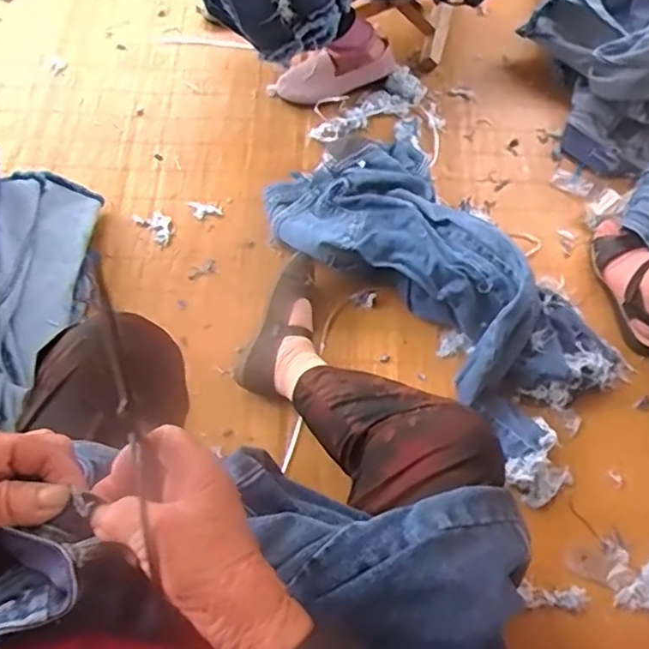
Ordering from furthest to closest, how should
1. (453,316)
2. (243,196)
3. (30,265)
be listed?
(243,196) > (453,316) > (30,265)

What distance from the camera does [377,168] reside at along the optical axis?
3.324ft

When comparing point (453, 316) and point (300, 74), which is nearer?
point (453, 316)

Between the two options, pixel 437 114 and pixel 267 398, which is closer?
pixel 267 398

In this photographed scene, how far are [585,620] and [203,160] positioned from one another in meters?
0.93

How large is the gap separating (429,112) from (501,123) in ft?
0.46

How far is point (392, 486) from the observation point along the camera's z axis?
0.57 m

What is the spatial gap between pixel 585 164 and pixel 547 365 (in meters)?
0.46

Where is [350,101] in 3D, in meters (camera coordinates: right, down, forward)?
(0.049, -0.421, 1.174)

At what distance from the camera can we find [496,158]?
115.2 cm

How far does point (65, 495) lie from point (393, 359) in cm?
69.3

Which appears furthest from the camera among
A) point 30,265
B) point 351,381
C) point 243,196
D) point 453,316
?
point 243,196

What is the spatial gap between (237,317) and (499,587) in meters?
0.62

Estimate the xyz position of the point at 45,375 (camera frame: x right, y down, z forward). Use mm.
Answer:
(-220, 41, 492)

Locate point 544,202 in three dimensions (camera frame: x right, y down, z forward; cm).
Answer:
(40.1, -22.1, 112.8)

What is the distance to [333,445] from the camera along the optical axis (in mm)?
718

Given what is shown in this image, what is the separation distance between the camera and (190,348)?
0.97m

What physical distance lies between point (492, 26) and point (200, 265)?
2.553 feet

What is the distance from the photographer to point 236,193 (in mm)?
1095

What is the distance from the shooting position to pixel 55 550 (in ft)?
1.02

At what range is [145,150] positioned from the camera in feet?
3.61

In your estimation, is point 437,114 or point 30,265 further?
point 437,114

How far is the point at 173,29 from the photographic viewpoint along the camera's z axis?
121.7 cm
